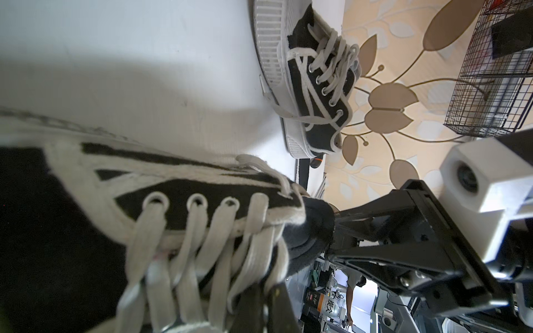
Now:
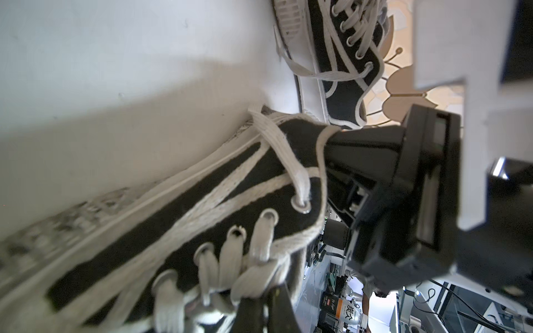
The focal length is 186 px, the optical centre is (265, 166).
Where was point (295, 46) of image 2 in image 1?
[278, 92]
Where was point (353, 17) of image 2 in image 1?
[327, 73]
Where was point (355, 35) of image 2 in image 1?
[328, 87]
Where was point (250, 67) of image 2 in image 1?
[238, 118]
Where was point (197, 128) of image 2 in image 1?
hidden
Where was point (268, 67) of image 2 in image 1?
[254, 111]
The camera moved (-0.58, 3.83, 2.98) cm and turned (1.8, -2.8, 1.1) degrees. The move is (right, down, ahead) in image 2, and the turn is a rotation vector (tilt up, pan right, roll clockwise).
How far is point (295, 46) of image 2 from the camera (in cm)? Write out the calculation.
In image 1: (278, 92)
Lens distortion: small, but non-square pixels can throw off triangulation
Depth ≈ 18.5 cm
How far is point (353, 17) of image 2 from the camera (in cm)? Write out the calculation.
In image 1: (327, 73)
Lens distortion: small, but non-square pixels can throw off triangulation
Depth ≈ 16.9 cm
